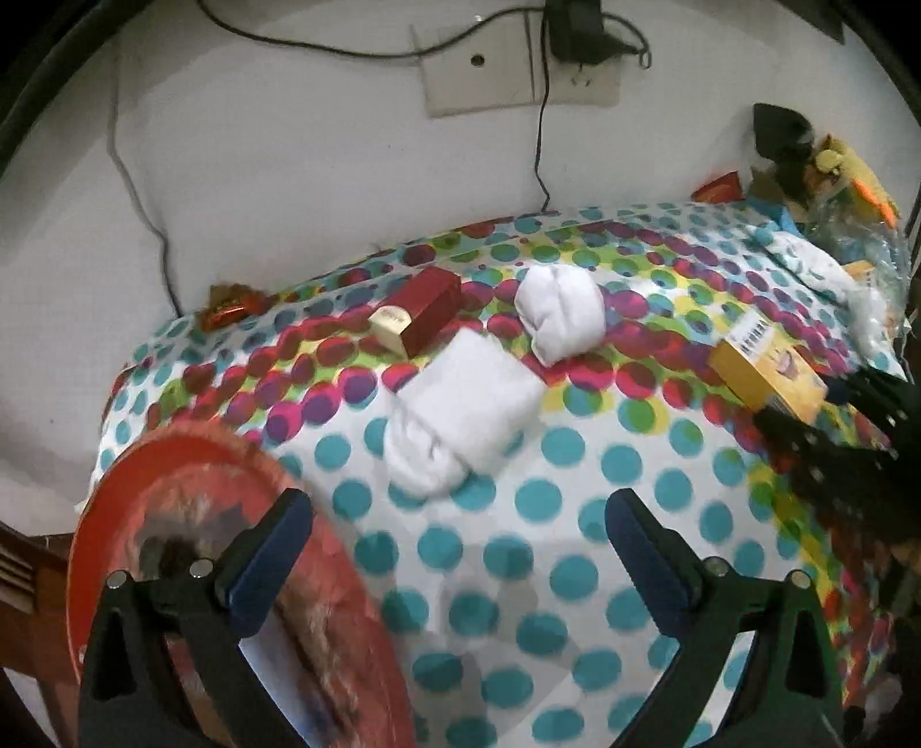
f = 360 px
For a 0.8 inches opening, is the red box near (414, 315) narrow enough? Answer: No.
Work out how long the red box near (414, 315) is. [inches] Answer: Roughly 2.7 inches.
Tell me the distance from the viewpoint to the white cloth near (558, 300). [inches] Answer: Roughly 7.5 inches.
Estimate the distance between the camera and the red box near (414, 315). [inches] Answer: Roughly 8.6 inches.
